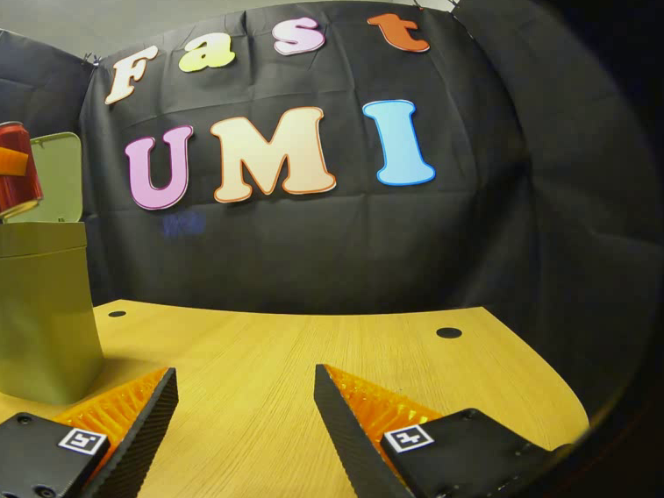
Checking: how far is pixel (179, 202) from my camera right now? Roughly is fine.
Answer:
0.82 m
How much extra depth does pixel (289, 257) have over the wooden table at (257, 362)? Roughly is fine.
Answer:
0.37 m
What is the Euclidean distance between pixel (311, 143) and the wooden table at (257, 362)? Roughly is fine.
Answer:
0.68 m
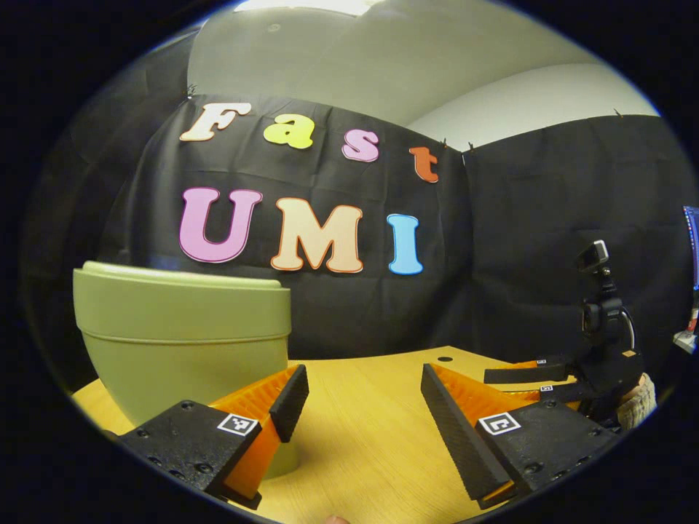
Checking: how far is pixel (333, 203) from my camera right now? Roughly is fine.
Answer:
0.84 m
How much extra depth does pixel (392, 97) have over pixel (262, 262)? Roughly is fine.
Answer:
0.78 m
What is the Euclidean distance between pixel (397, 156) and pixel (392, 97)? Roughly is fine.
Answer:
1.21 m
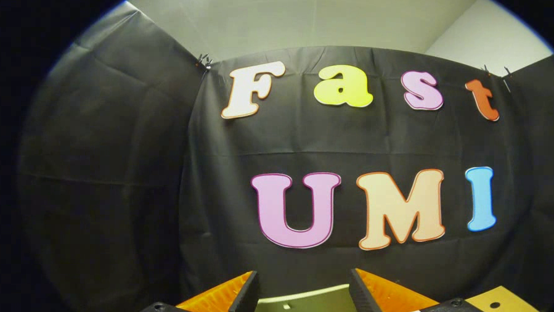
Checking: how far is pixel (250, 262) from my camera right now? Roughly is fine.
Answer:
0.60 m
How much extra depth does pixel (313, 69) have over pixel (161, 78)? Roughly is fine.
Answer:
0.12 m
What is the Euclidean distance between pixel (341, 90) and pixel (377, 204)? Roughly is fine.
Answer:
0.48 m
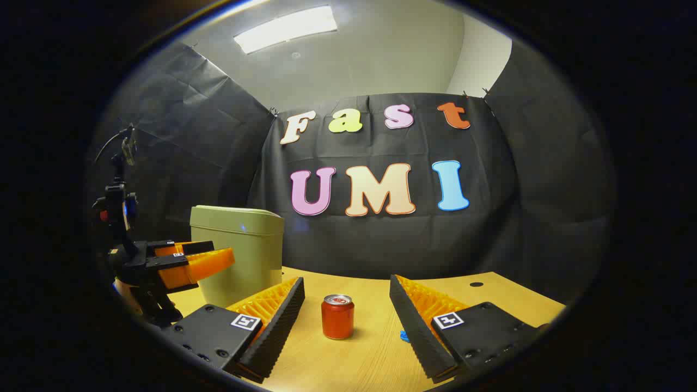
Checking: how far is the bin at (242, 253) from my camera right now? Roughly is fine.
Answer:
0.27 m
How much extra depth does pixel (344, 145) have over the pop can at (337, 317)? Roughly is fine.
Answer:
0.78 m
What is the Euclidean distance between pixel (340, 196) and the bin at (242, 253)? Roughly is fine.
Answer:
0.74 m
